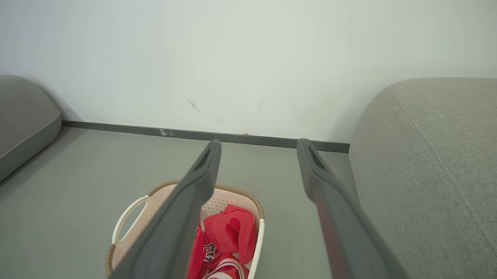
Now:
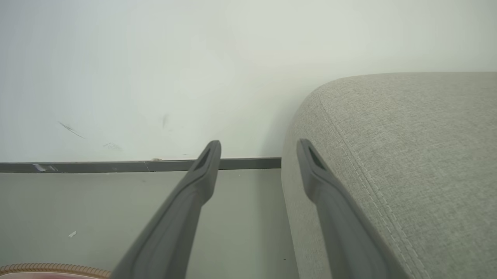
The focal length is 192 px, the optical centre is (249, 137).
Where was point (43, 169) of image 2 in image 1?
[165, 133]
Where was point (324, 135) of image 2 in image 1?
[394, 113]
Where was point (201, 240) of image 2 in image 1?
[280, 193]
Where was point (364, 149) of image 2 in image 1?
[421, 120]
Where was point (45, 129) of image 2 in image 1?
[177, 104]
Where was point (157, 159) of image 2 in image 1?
[246, 134]
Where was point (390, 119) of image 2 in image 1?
[442, 104]
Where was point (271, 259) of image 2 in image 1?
hidden
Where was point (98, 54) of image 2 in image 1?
[231, 55]
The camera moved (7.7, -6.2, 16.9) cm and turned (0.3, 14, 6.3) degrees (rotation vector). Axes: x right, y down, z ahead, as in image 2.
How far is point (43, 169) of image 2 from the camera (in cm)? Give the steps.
In image 1: (165, 133)
Lens distortion: too large to triangulate
Depth by eye ≈ 57.4 cm
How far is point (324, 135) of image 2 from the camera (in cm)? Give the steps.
In image 1: (394, 113)
Lens distortion: small
With the camera's turn undone = (394, 113) rotated by (-0.3, -14, -6.3) degrees = (328, 106)
Parallax in y = 106 − 135 = -29 px
Pixels from centre = 106 − 137 = -31 px
Depth = (focal length × move down − pixels from centre × move ahead) ÷ parallax = (192 × (-6.2) − (-31) × 16.9) ÷ (-29) = (-1190.4 − (-523.9)) ÷ (-29) = -666.5 ÷ (-29) = 23.0 cm
